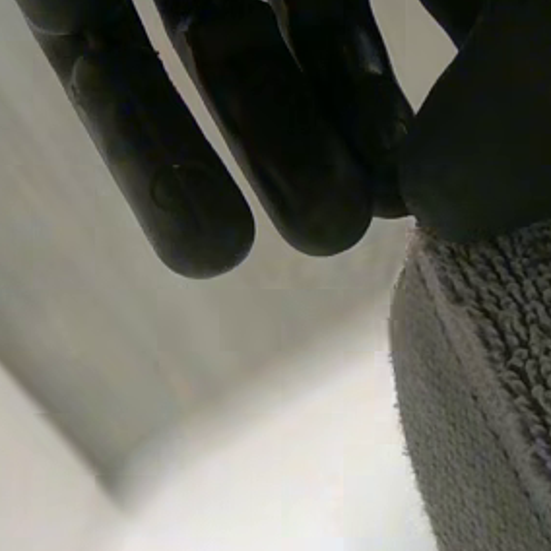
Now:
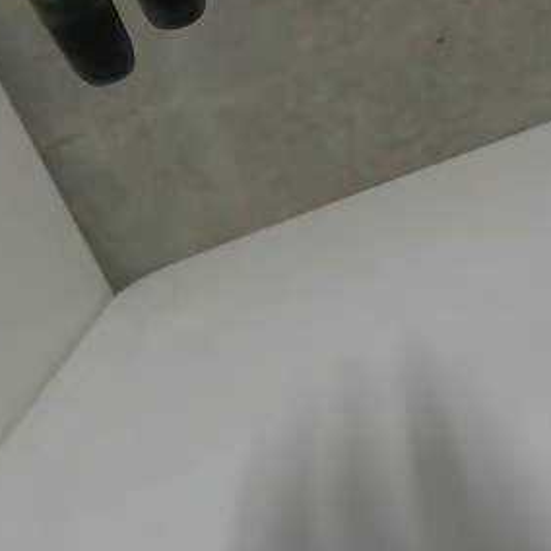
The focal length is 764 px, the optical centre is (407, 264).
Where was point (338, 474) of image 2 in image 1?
out of view
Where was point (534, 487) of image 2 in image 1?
out of view
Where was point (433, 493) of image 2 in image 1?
out of view
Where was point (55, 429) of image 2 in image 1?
out of view
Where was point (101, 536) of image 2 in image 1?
out of view
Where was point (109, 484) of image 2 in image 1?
out of view
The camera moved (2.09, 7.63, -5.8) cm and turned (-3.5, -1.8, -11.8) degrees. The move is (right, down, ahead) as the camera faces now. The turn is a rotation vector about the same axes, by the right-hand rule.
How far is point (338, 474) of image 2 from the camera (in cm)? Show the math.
Same point in image 1: out of view, so can't triangulate
Estimated depth: about 29.7 cm
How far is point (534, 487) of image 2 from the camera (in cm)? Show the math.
Same point in image 1: out of view, so can't triangulate
Estimated depth: about 25.5 cm
